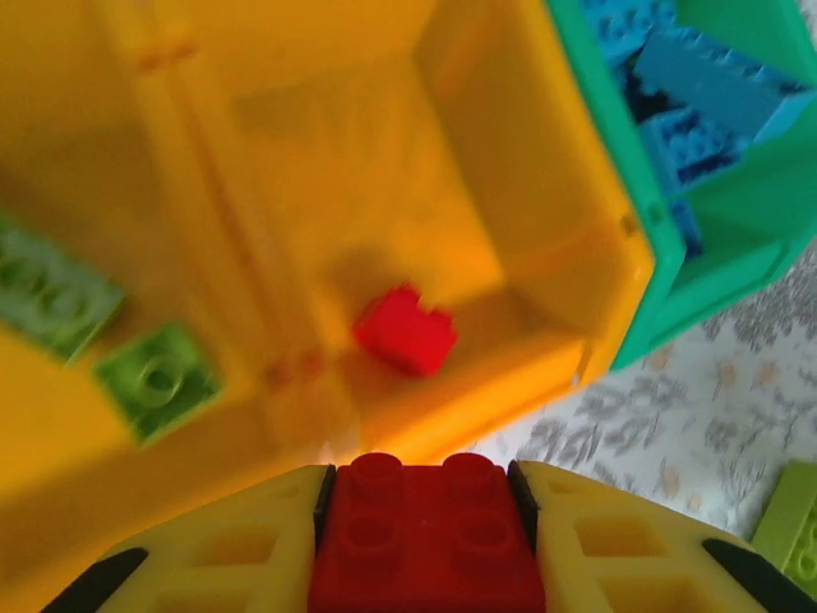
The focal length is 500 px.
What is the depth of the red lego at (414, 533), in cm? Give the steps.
Actual size ≈ 2.7 cm
Opposite edges: (323, 533), (524, 533)
Size in the image = 524 - 323 = 201 px
Depth = focal length * actual size / size in the image = 500 * 2.7 / 201 = 6.7 cm
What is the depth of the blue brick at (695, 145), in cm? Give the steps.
Actual size ≈ 3.2 cm
Opposite edges: (677, 110), (711, 177)
Size in the image = sqrt((711 - 677)^2 + (177 - 110)^2) = 75 px
Depth = focal length * actual size / size in the image = 500 * 3.2 / 75 = 21.3 cm
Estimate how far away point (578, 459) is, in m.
0.237
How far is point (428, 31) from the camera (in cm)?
21.3
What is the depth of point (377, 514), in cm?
6.7
